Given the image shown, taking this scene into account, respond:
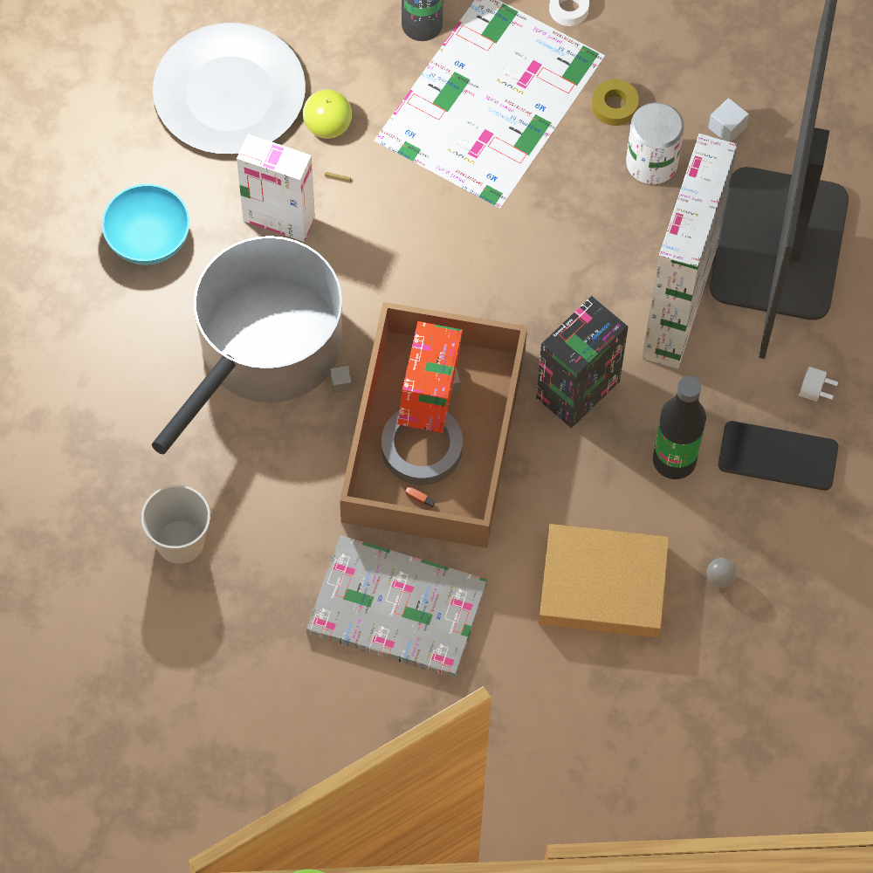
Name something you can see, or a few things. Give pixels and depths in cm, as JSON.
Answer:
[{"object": "monitor", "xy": [765, 218], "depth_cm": 414.2}, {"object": "block", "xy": [728, 120], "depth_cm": 417.4}]

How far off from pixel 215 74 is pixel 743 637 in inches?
44.33

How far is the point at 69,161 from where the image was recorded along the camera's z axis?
4.182 meters

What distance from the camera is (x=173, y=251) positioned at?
13.350 feet

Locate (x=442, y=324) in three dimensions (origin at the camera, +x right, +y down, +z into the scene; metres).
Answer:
(0.008, -0.153, 4.020)

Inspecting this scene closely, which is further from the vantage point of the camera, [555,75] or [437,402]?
[555,75]

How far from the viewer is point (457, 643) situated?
386.6cm

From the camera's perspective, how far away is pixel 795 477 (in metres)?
3.979

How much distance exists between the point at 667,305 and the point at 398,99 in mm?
581

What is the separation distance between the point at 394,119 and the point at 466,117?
104mm

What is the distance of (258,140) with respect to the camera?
3993mm

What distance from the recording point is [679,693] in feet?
12.659

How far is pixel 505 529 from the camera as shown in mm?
3953

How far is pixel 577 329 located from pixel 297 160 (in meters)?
0.451

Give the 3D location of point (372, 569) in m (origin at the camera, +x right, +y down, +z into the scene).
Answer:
(-0.085, 0.177, 3.909)

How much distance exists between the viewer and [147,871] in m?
3.752

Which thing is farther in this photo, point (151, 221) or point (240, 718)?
point (151, 221)
